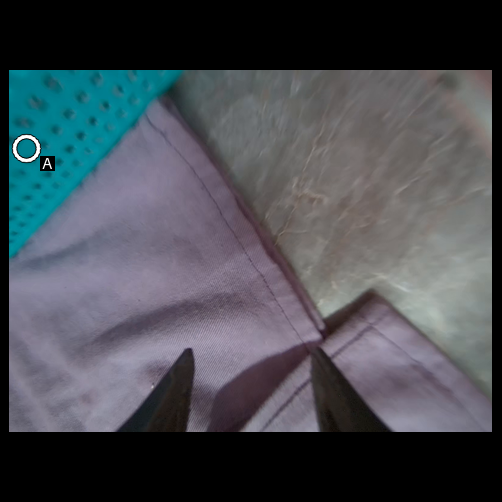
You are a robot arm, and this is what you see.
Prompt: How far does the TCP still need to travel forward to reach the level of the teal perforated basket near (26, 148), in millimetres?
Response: Approximately 45 mm

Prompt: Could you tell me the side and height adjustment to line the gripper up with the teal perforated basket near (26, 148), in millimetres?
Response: 104 mm left, 83 mm up

